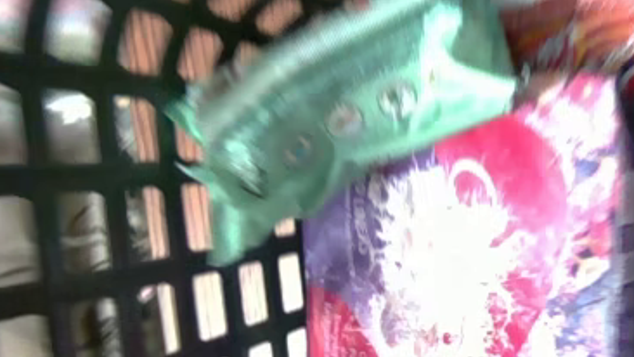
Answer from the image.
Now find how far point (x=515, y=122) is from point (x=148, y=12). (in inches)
5.2 in.
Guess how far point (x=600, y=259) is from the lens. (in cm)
15.9 cm.
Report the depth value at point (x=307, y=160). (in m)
0.190 m.
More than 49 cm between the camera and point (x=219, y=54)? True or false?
False.
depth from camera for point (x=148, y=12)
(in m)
0.212 m.
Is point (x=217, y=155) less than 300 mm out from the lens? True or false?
True.
